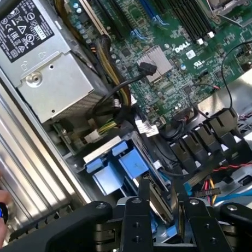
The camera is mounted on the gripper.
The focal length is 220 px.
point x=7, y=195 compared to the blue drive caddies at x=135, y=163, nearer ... The blue drive caddies at x=135, y=163
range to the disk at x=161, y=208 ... 231 mm
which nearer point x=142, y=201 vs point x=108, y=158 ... Point x=142, y=201
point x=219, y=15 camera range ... 330 mm
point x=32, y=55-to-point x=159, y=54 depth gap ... 128 mm
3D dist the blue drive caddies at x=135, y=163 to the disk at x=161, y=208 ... 58 mm
